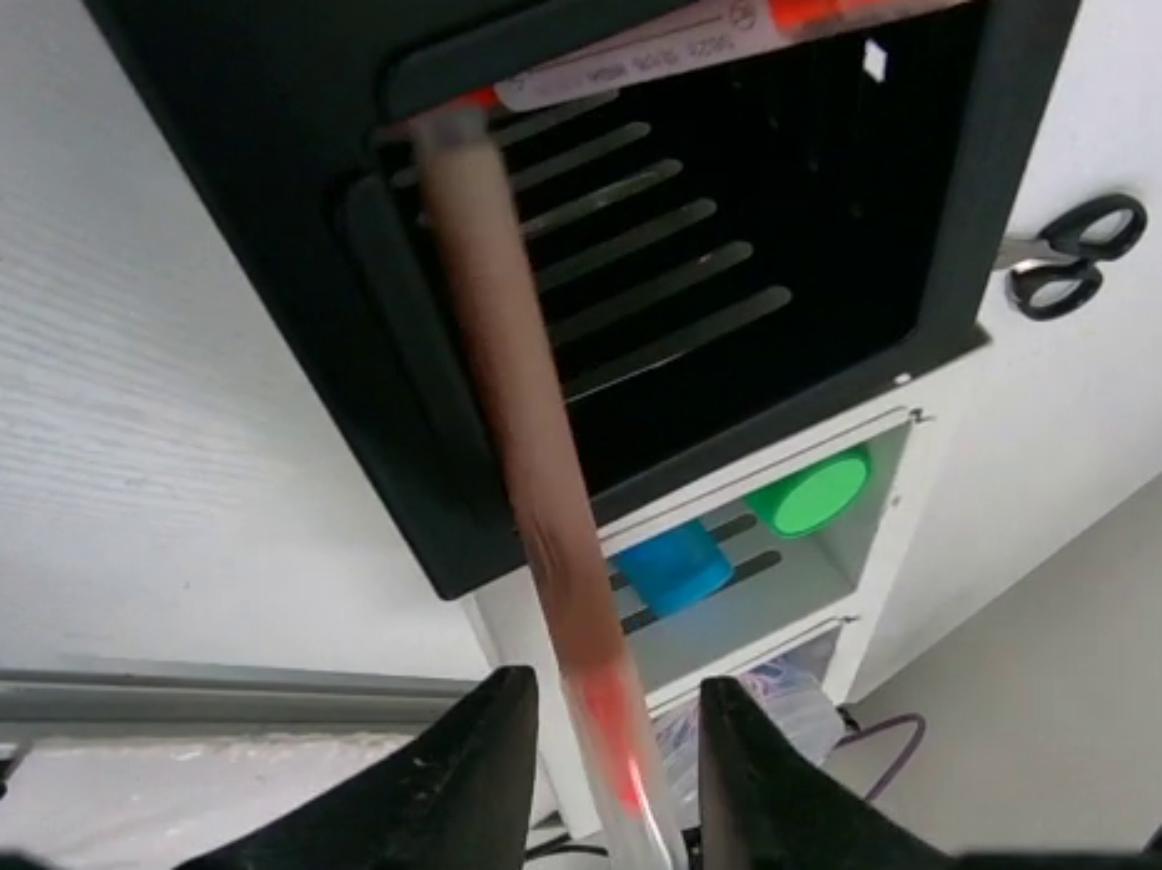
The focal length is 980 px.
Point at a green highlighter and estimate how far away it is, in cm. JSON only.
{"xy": [811, 497], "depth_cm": 20.9}
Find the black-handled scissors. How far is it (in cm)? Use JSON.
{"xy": [1053, 275], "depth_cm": 43.0}
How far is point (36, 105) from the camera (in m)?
0.189
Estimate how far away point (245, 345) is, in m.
0.259
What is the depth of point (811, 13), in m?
0.101
